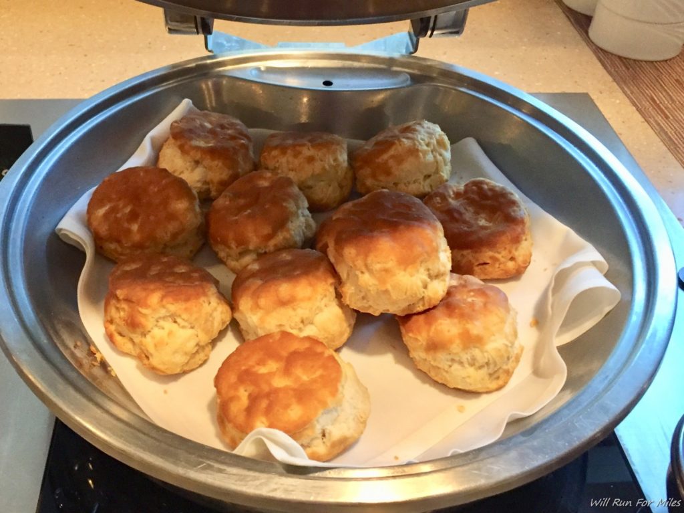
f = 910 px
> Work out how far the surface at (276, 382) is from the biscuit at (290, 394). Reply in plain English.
distance from the surface at (276, 382) to the biscuit at (290, 394) is roughly 1.1cm
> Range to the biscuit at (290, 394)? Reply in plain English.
From where the picture was taken, the biscuit at (290, 394) is about 42.6cm away.
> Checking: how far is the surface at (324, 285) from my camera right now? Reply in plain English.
Seen from the camera, the surface at (324, 285) lies at a depth of 47.5cm.
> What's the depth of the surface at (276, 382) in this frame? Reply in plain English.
In this image, the depth of the surface at (276, 382) is roughly 43.2cm.
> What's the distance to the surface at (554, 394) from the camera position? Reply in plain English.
The camera sees the surface at (554, 394) at a depth of 45.1cm.
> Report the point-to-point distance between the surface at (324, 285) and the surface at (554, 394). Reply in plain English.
Measured point to point, the surface at (324, 285) and the surface at (554, 394) are 12.9cm apart.
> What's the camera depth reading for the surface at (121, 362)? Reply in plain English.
The scene depth at the surface at (121, 362) is 47.3cm.
